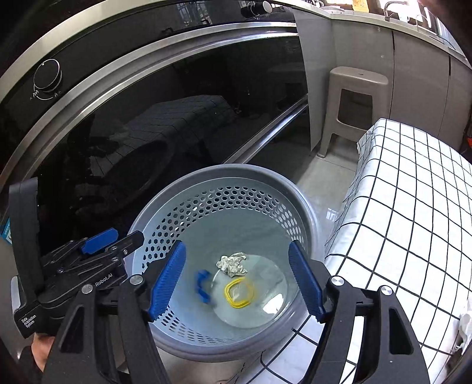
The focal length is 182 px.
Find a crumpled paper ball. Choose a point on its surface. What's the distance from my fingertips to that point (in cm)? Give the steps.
Where the fingertips would meet: at (238, 251), depth ≈ 12.9 cm
Crumpled paper ball: at (232, 264), depth ≈ 40.8 cm
Forward = object depth - fingertip depth = 40.8 - 12.9 = 27.9 cm
Right of the fingertips ≈ -1.2 cm
Down from the fingertips ≈ 10.9 cm
Straight-line distance = √(forward² + right² + down²) = √(27.9² + (-1.2)² + 10.9²) = 30.0 cm
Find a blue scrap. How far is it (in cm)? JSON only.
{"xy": [202, 285], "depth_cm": 39.5}
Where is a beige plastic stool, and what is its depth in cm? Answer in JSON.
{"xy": [359, 81], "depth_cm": 48.9}
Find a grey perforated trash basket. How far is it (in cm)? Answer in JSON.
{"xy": [236, 171], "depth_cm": 27.4}
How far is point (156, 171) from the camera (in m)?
0.298
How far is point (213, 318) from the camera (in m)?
0.346
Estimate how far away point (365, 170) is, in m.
0.241
